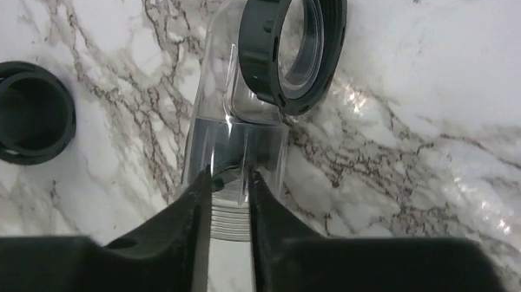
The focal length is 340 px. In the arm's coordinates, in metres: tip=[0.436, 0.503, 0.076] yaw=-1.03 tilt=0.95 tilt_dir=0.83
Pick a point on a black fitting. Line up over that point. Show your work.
Black fitting: at (16, 111)
Going straight down, the gripper lands at: (238, 177)
Gap right in the image ≈ -0.179 m
Gap up in the image ≈ 0.041 m
Image right, in the arm's axes = (cos(yaw), sin(yaw)) = (cos(-1.03), sin(-1.03)) = (0.515, -0.857)
Image up, in the arm's axes = (-sin(yaw), cos(yaw)) = (0.857, 0.515)
Move = gap right × image right + gap up × image up = -0.179 × (0.515, -0.857) + 0.041 × (0.857, 0.515) = (-0.057, 0.175) m
Target = tip + move = (0.436, 0.503) + (-0.057, 0.175) = (0.379, 0.678) m
Distance to move = √((-0.057)² + 0.175²) = 0.184 m
Lined up already (within 0.02 m)? 0.184 ≥ 0.02, so no
